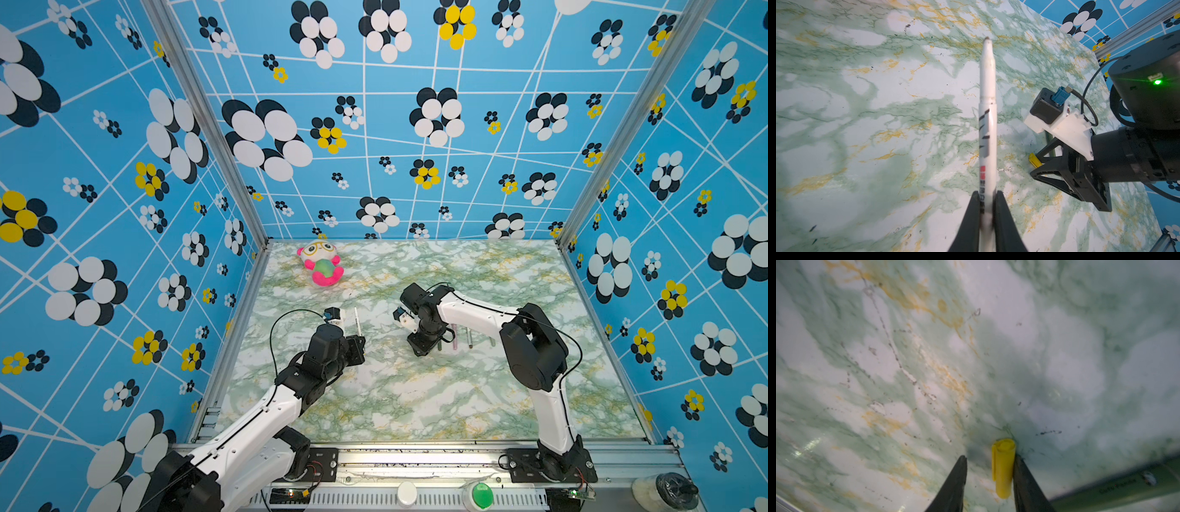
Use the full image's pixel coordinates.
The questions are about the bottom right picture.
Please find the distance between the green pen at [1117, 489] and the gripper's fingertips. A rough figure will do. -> 8cm
